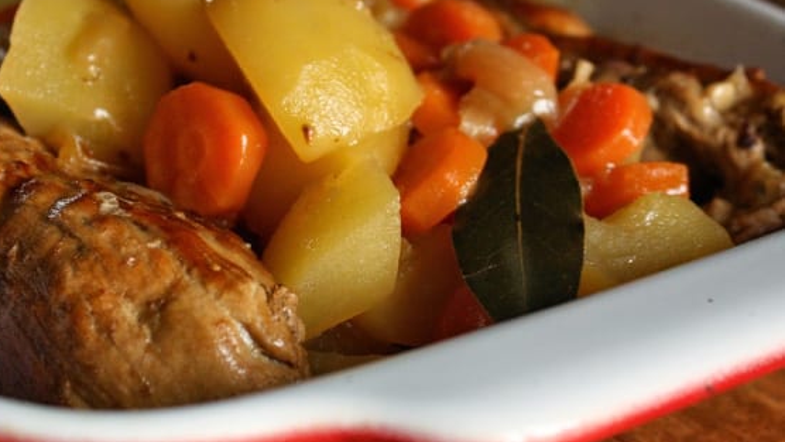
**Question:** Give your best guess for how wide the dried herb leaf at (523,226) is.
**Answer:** 1.0 inches

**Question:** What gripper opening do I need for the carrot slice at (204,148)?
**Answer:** 0.9 inches

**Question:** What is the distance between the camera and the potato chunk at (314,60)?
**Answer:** 13.3 inches

